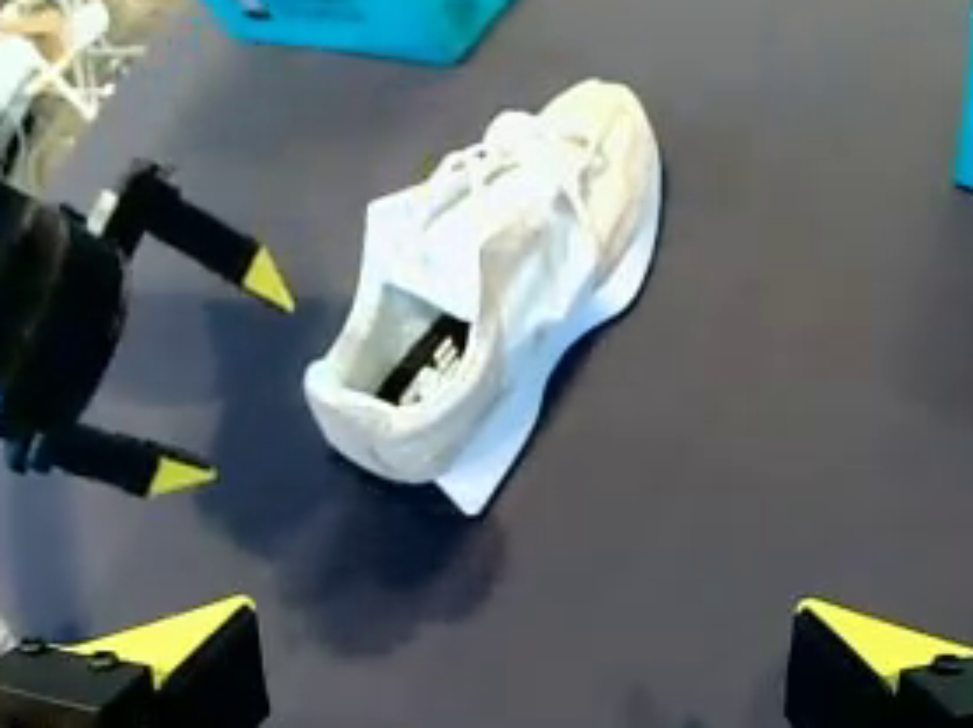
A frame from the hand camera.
### Tell me how wide the shoe @ [523, 246] is. Report lengths in millimetres. Tell me briefly.
129 millimetres or so.

